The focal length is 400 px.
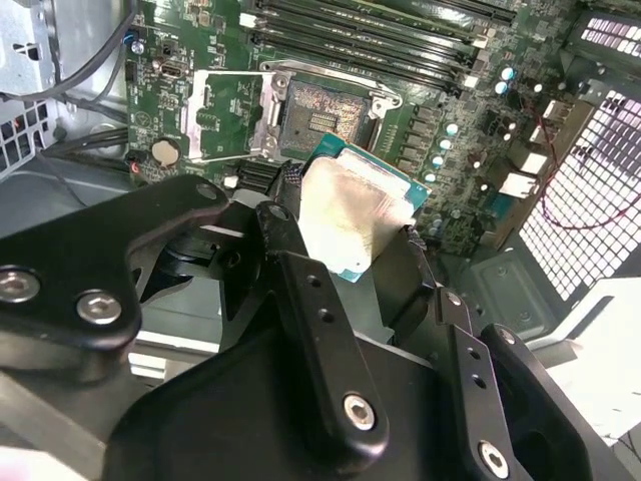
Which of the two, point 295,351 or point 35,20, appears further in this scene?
point 35,20

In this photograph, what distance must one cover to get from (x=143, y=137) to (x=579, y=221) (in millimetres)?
310

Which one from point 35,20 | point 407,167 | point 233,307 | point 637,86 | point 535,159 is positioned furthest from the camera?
point 407,167

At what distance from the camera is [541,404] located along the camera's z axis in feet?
0.301

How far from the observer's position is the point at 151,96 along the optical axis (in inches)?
11.30

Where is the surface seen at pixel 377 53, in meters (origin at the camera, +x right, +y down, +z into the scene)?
(0.039, -0.124, 0.265)

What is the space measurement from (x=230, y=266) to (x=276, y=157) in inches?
8.37

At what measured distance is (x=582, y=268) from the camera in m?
0.235

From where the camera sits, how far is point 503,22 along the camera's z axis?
0.245 metres

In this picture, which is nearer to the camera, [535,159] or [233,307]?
[233,307]

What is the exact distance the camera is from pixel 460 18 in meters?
0.249

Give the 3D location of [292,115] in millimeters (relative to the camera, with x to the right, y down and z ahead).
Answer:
(-19, -89, 288)

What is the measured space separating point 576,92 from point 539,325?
0.156 meters

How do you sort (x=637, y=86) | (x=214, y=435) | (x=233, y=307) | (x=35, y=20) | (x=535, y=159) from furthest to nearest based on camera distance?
(x=535, y=159)
(x=637, y=86)
(x=35, y=20)
(x=233, y=307)
(x=214, y=435)

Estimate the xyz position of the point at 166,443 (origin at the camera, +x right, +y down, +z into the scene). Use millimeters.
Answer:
(-20, 27, 53)

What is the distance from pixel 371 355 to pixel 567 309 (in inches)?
8.36

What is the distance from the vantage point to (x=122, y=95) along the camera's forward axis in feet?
0.986

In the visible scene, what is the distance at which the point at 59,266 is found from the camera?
64mm

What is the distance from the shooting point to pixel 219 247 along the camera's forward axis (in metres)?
0.105

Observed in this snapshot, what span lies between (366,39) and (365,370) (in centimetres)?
24.6

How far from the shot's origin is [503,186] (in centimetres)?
29.1

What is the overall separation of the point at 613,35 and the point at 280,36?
0.634ft

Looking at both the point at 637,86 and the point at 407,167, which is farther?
the point at 407,167
